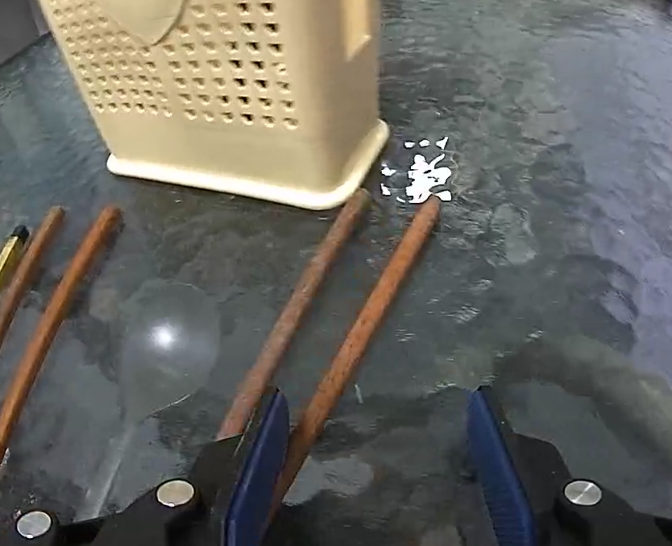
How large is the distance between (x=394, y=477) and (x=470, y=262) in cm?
8.1

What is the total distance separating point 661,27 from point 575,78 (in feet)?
0.536

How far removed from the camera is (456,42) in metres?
0.291

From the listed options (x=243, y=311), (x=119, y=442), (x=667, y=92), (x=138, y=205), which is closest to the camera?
(x=119, y=442)

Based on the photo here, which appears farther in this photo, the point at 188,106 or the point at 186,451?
the point at 188,106

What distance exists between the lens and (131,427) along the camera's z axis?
0.143 m

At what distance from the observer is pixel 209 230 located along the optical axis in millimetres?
196

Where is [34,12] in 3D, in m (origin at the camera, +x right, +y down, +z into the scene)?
(-0.664, -0.554, 0.816)

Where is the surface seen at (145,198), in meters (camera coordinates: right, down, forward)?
(-0.089, -0.034, 0.216)

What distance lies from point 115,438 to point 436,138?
0.182 metres

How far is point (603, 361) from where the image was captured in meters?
0.138

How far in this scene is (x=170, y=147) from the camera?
0.204 m

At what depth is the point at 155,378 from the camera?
0.507 feet

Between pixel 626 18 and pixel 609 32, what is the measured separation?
5.1 centimetres

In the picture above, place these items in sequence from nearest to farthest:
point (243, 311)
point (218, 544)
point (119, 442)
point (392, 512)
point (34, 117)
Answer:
point (218, 544)
point (392, 512)
point (119, 442)
point (243, 311)
point (34, 117)

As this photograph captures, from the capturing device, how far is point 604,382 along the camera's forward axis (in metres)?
0.133

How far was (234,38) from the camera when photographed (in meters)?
0.147

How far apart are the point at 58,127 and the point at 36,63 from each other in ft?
0.616

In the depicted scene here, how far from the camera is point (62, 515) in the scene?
4.89 inches

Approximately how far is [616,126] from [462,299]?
144 millimetres

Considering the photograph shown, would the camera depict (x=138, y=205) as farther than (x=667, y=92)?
No

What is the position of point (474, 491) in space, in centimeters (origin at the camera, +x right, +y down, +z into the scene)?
(3.6, 5.8, 11.9)

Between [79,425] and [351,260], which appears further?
[351,260]
